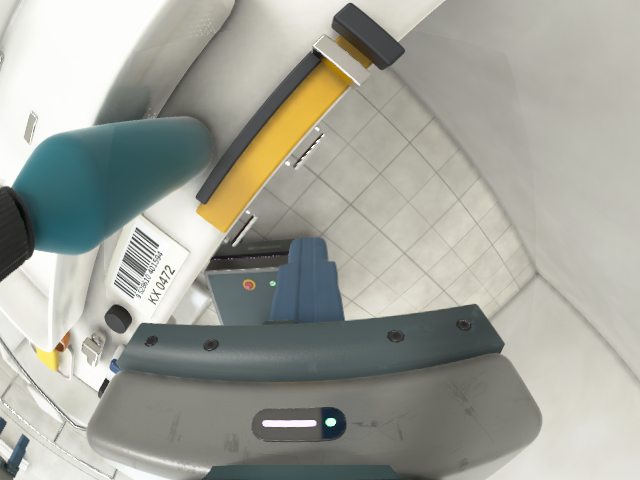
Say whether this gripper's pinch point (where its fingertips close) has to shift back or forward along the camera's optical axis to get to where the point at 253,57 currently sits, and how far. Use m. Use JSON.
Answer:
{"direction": "forward", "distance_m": 0.023}

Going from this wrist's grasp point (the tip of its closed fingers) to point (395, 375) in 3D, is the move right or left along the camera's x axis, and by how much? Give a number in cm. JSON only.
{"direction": "right", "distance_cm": 2.4}

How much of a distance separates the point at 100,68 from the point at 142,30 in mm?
135

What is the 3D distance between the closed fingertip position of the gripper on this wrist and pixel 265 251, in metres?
0.937

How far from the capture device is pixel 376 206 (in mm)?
1152

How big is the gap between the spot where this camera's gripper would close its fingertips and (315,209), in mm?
996

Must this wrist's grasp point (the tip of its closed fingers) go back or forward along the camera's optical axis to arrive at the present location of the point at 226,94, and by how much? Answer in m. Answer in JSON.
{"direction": "forward", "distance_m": 0.035}

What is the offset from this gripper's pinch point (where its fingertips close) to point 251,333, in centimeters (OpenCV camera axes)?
(-1.3, 1.9, -9.1)

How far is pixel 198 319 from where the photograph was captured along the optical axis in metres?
1.399

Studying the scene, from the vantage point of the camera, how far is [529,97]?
39.2 centimetres

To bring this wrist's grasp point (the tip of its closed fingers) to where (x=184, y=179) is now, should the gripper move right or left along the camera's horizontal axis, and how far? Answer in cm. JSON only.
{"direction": "left", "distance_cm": 8.9}

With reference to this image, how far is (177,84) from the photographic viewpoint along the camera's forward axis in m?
0.191

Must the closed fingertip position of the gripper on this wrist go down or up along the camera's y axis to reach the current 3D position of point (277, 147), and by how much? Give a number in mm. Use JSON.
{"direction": "up", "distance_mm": 82}

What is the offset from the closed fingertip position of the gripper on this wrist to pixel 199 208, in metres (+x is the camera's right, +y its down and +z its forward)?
(-0.102, -0.036, 0.066)

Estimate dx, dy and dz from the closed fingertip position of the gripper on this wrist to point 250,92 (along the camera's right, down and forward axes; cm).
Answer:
(-5.1, -12.9, 3.6)

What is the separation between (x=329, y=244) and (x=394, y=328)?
1.152 meters

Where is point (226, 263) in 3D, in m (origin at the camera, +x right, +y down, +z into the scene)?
(-0.356, 0.090, 1.006)

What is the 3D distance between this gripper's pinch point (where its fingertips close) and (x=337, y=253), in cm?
108.4

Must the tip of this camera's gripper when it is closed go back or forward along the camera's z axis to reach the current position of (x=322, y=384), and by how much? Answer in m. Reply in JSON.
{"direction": "back", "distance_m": 0.107}

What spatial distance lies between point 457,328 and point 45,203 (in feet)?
0.468
